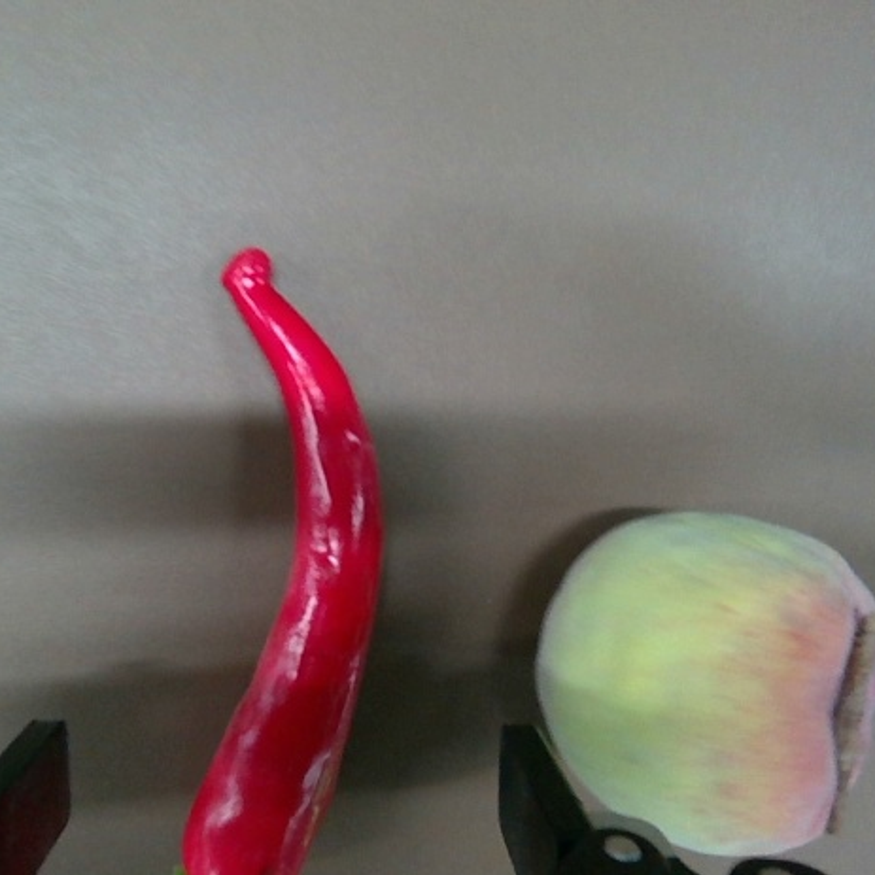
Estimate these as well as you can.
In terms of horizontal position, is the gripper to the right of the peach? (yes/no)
no
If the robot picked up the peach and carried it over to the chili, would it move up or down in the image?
down
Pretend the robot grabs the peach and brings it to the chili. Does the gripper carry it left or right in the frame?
left
